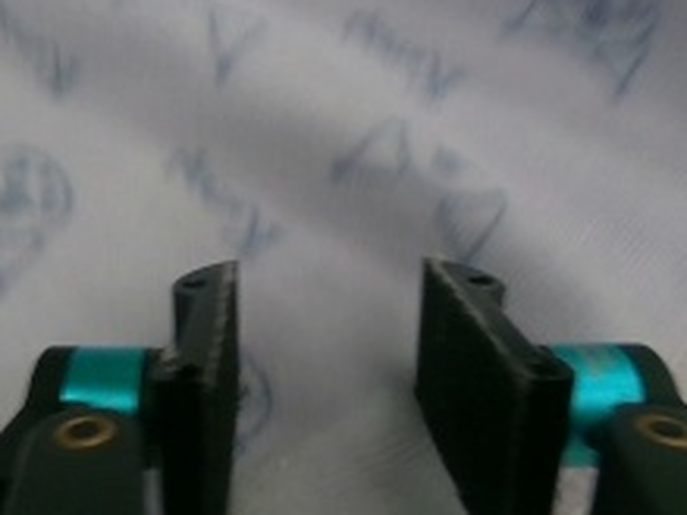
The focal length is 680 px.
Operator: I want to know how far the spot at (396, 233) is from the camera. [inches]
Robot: 5.0 in
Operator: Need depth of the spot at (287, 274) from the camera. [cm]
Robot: 12.1 cm
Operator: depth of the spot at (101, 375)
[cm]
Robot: 7.5 cm
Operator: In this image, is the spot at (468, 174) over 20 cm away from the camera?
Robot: no
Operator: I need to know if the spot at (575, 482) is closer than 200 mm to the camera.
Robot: yes
